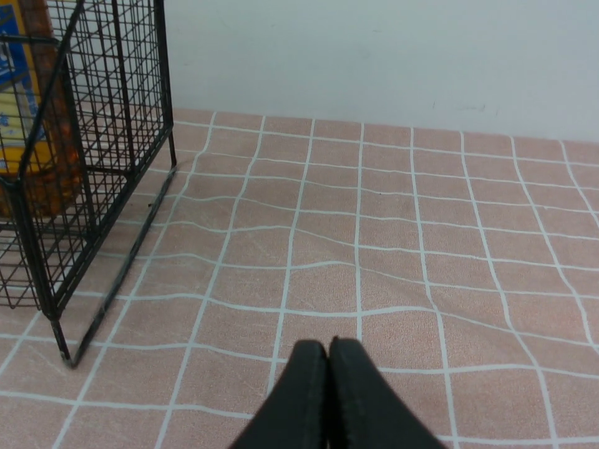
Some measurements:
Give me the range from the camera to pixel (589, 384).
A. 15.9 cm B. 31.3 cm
B. 31.3 cm
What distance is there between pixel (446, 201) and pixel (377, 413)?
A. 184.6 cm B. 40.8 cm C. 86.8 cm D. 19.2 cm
B. 40.8 cm
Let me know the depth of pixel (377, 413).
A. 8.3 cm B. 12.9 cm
A. 8.3 cm
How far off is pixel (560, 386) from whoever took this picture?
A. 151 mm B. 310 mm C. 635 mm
B. 310 mm
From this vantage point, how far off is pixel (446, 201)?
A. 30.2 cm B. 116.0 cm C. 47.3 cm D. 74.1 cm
C. 47.3 cm
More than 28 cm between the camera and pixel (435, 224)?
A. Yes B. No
A. Yes
